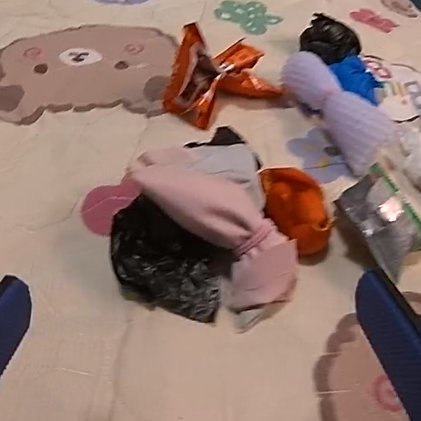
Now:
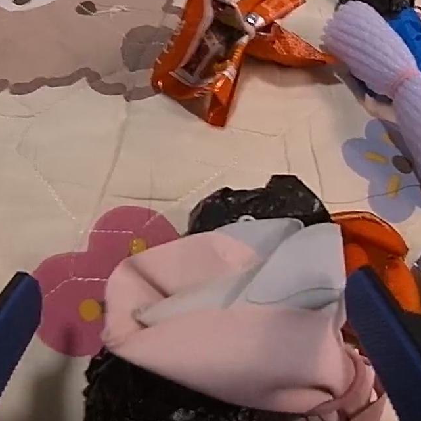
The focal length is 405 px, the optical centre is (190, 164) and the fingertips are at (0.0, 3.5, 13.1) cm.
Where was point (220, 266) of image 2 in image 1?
[183, 157]
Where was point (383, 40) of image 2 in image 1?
[315, 73]
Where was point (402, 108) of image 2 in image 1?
[328, 114]
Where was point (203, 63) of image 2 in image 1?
[194, 93]
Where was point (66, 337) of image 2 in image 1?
[103, 226]
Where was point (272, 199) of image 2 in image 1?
[219, 142]
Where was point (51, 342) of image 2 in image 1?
[94, 229]
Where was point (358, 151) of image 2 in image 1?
[299, 144]
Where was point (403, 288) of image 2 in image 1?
[311, 202]
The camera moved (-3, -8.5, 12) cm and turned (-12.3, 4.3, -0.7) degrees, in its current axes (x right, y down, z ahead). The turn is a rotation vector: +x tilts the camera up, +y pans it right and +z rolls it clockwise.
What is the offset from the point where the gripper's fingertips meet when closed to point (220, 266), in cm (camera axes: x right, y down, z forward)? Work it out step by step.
Match in image 1: (183, 157)
Lens distortion: small
Without the rotation = (183, 157) rotated by (12.3, -4.3, 0.7) degrees = (152, 68)
Disparity in y = 68 - 266 = -198 px
Pixels from centre = 68 - 164 = -96 px
Depth = (focal length * move down - pixels from centre * move ahead) / disparity = (405 * (-8.5) - (-96) * 12) / (-198) = (-3442.5 - (-1152)) / (-198) = -2290.5 / (-198) = 11.6 cm
Right of the camera = (x - centre x) * depth / focal length = (220 - 190) * 11.6 / 405 = 0.9 cm
Down from the camera = (y - centre y) * depth / focal length = (266 - 164) * 11.6 / 405 = 2.9 cm
From the fingertips = (right, down, depth) - fingertips = (0.9, 2.9, 11.6) - (0.0, 3.5, 13.1) = (0.9, -0.6, -1.5) cm
Between the fingers? yes
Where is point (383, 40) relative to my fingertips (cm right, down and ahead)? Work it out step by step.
Match in image 1: (315, 73)
Lens distortion: too large to triangulate
Estimated depth ≈ 23.3 cm
Right of the camera ≈ 12.5 cm
Down from the camera ≈ -8.1 cm
From the fingertips = (right, down, depth) - fingertips = (12.5, -8.1, 23.3) - (0.0, 3.5, 13.1) = (12.5, -11.6, 10.2) cm
Between the fingers? no
